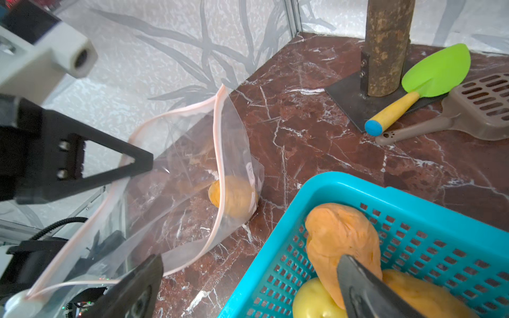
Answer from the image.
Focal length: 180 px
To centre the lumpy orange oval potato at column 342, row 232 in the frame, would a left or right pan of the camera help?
right
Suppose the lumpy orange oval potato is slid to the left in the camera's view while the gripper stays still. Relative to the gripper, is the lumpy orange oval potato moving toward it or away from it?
toward it
